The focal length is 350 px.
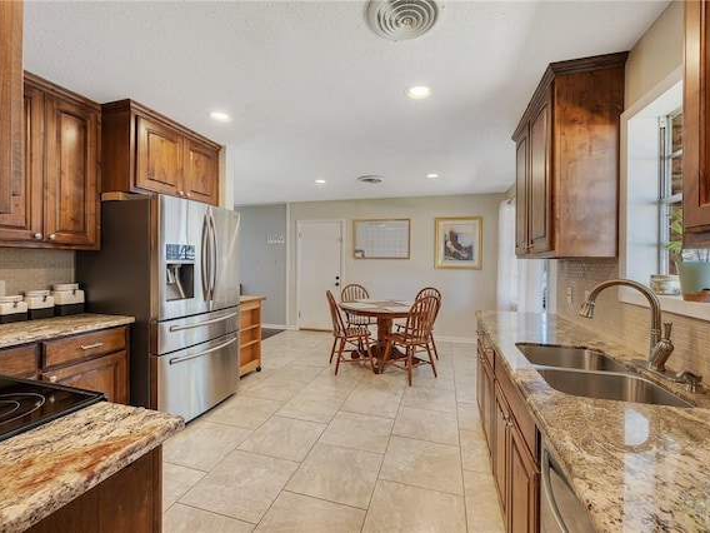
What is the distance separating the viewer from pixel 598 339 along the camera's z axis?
1.91 meters

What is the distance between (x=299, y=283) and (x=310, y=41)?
475 centimetres

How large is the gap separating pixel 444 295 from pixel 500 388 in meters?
3.81

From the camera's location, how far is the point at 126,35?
1.65m

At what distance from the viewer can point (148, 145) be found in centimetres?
250

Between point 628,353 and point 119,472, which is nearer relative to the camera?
point 119,472

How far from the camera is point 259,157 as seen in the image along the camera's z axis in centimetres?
352

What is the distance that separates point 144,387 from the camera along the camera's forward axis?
2346 millimetres

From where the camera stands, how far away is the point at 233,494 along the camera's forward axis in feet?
6.09

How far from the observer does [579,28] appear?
156 cm

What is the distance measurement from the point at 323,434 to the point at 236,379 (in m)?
1.09

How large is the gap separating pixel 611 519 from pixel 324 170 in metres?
3.88

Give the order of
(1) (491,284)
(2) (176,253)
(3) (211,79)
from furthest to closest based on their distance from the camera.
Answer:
(1) (491,284) → (2) (176,253) → (3) (211,79)

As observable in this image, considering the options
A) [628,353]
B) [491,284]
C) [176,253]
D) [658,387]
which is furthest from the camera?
[491,284]

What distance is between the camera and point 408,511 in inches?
69.0

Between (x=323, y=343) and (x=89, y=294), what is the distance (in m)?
3.25

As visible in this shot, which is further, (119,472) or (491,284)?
(491,284)

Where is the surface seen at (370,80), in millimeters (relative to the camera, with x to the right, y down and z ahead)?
(92, -1089, 2025)

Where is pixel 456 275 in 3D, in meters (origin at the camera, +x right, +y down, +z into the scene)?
(1.59, 0.15, 5.38)

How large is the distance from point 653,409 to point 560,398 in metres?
0.23

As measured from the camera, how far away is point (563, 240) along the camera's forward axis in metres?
1.84

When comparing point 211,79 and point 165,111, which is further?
point 165,111

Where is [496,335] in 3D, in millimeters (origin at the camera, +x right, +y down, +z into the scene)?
(825, 403, 2008)
